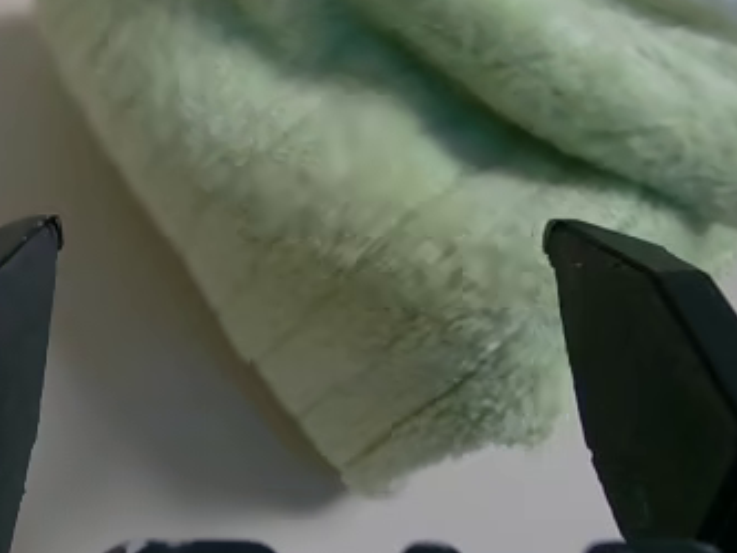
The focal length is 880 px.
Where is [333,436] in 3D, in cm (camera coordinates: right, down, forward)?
(-0.7, 3.0, 16.9)

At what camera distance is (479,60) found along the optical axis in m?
0.16

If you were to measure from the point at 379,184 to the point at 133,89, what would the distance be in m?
0.05

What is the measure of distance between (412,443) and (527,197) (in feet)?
0.16

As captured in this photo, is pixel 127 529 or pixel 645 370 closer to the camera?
pixel 645 370

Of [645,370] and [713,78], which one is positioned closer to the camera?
[645,370]

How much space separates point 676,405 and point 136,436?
0.12 metres

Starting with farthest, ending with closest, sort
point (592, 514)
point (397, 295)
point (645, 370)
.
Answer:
point (592, 514), point (397, 295), point (645, 370)

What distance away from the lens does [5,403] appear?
9.1cm

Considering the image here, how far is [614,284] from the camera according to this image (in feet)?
0.36

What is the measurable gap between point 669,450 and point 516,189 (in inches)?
3.02

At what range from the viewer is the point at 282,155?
0.512 feet

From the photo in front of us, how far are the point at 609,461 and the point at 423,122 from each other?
77mm

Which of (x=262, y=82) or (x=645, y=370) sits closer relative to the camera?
(x=645, y=370)

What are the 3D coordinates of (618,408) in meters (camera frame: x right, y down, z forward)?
(0.029, 0.015, 0.109)

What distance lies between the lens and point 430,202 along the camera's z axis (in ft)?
0.52

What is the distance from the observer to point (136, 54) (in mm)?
159

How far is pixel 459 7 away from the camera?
159mm

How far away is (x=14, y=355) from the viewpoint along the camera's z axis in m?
0.10

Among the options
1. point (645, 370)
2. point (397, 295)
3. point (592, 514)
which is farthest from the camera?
point (592, 514)

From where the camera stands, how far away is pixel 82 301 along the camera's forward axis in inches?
7.16

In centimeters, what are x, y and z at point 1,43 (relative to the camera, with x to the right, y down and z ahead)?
(-8.6, -5.5, 19.3)

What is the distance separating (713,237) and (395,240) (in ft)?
0.24
